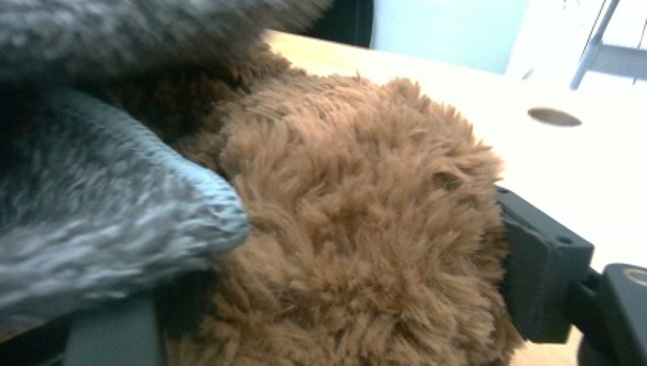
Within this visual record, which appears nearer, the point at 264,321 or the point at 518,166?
the point at 264,321

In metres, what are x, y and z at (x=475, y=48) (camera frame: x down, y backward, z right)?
(-0.655, -1.585, 0.738)

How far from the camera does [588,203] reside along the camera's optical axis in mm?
226

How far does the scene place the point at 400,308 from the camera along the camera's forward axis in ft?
0.231

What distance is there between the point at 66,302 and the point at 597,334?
99 millimetres

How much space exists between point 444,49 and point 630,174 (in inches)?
62.53

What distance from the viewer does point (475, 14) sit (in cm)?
151.7

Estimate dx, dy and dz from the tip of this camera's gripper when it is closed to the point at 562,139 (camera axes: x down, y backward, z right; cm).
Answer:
(-4.8, -18.4, 20.8)

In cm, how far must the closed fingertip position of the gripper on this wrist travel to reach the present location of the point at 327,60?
40.8

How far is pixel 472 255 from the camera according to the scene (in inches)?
3.01

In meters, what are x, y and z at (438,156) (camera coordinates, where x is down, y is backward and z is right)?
(-0.006, -0.075, 0.026)

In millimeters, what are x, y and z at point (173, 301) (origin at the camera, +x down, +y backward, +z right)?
(24, -67, -30)

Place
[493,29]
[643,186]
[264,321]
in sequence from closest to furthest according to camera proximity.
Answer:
[264,321] < [643,186] < [493,29]

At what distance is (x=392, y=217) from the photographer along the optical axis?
7.3cm

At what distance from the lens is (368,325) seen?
2.74 inches

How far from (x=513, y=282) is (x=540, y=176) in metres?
0.216

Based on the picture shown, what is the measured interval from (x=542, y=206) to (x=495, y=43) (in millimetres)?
1623

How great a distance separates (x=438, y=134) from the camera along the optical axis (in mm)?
77

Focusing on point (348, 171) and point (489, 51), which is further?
point (489, 51)

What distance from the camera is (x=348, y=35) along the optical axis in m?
1.583

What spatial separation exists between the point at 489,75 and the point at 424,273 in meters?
0.433

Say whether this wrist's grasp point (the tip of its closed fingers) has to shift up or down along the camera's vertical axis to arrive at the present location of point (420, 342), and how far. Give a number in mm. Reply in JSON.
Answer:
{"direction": "down", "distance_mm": 25}

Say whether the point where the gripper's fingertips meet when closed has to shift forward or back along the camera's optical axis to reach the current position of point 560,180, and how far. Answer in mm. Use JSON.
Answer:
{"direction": "forward", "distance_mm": 135}

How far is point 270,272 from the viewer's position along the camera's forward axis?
0.070 meters

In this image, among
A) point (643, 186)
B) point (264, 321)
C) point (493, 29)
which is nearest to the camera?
point (264, 321)

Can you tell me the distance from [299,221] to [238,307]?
0.86 inches
